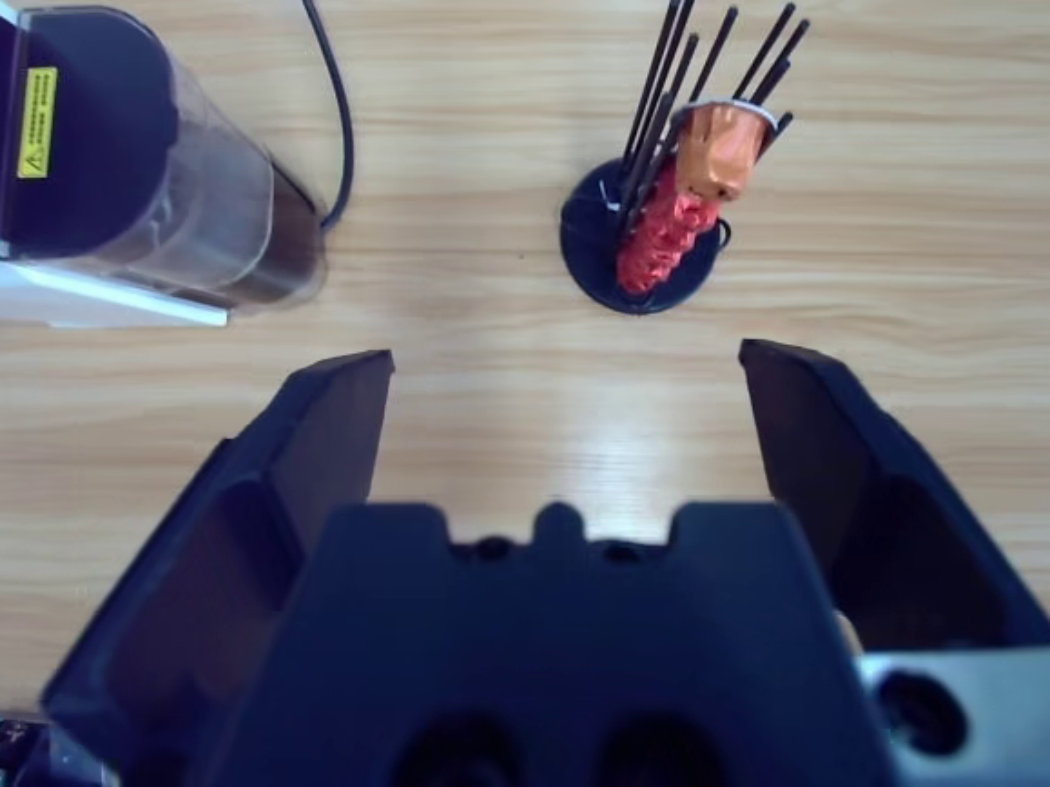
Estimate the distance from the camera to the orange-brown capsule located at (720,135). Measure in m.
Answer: 0.177 meters
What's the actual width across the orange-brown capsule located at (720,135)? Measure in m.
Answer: 0.027 meters
